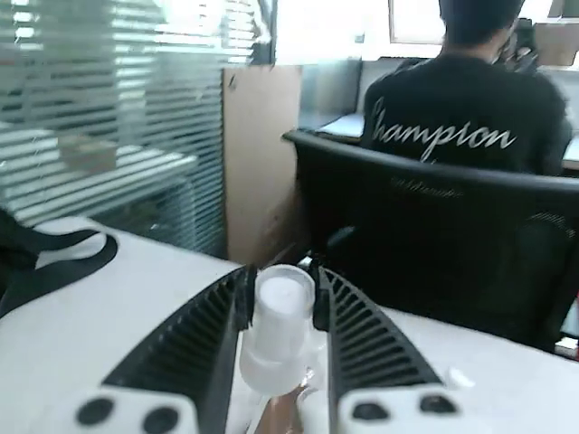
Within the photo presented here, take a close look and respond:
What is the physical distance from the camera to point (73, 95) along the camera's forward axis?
836 millimetres

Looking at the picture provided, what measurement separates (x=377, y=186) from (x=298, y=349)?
1.852 ft

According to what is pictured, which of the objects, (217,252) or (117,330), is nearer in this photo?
(117,330)

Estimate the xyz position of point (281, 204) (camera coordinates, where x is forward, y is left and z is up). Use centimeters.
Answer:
(171.9, 6.6, 5.3)

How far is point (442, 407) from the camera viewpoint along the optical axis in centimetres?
7.6

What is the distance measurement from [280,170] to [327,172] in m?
0.946

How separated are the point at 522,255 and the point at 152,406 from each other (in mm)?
683

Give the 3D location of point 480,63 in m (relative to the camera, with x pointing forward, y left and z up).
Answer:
(0.747, -0.334, 0.280)

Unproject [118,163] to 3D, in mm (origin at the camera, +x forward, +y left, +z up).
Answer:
(966, 423, 128)

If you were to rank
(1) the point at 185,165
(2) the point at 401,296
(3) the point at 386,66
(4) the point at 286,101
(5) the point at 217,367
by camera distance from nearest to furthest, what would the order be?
(5) the point at 217,367, (2) the point at 401,296, (1) the point at 185,165, (4) the point at 286,101, (3) the point at 386,66

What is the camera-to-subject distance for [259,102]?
1.414 metres

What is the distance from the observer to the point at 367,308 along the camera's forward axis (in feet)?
0.366

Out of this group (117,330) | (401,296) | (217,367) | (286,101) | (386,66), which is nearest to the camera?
(217,367)

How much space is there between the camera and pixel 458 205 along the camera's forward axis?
63.0cm

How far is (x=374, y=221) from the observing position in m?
0.717

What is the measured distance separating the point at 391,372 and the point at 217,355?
1.54 inches

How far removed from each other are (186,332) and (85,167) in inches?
36.04

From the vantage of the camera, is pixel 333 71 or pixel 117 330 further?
pixel 333 71

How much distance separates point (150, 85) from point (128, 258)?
528 millimetres

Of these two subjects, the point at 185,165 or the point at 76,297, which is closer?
the point at 76,297

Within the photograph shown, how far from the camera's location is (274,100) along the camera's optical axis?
149.5cm

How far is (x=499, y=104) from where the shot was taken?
71.9 centimetres

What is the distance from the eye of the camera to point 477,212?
2.040 feet
